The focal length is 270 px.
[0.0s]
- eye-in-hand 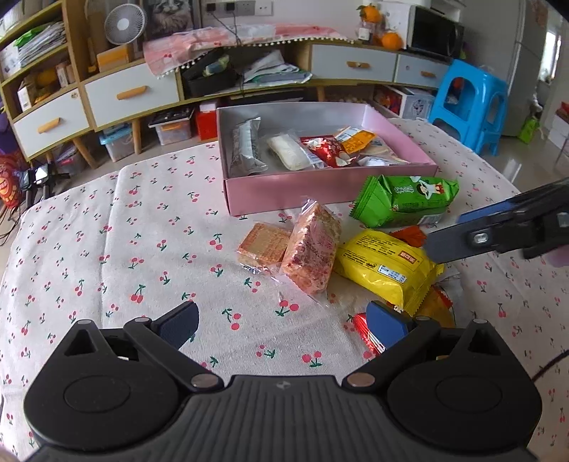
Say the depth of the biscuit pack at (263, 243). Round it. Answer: 21 cm
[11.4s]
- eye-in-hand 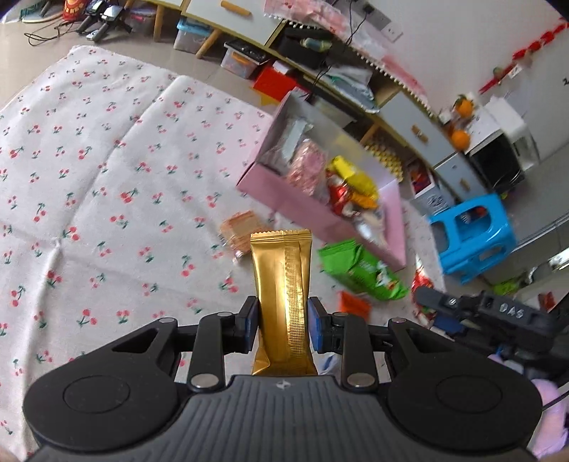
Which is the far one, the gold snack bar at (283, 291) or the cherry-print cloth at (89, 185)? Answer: the cherry-print cloth
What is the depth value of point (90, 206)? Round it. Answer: 18 cm
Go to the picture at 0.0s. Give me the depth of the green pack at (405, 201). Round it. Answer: 22 cm
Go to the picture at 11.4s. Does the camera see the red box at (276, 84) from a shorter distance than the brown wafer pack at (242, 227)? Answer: no
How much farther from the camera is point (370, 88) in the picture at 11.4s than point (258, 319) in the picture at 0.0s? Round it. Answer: 82 cm
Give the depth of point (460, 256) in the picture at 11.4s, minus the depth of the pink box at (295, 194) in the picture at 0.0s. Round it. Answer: 87 cm
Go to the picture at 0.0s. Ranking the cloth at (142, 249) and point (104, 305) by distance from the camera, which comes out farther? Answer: the cloth at (142, 249)
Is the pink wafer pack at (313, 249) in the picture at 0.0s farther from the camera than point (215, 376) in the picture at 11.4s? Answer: yes
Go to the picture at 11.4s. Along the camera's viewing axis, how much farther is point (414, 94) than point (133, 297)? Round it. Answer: 69 cm
